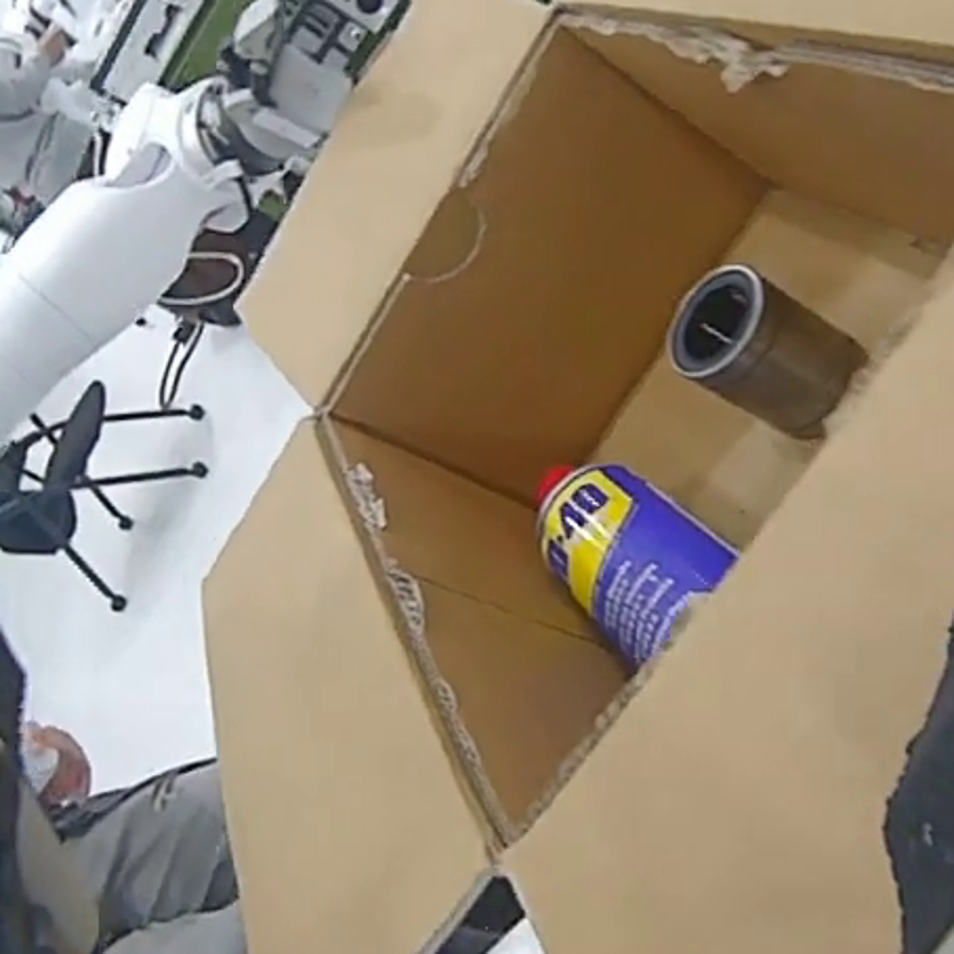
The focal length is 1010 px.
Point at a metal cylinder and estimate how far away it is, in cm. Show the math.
Pixel: (747, 341)
Endpoints: (731, 403), (793, 300)
Size in the image = √((793 - 731)² + (403 - 300)²) = 120 px
True size ≈ 4.8 cm
Distance from the camera = focal length · true size / size in the image = 1010 · 4.8 / 120 = 40.4 cm
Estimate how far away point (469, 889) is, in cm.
27.6
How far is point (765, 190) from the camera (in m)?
0.53
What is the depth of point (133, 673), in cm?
299.6
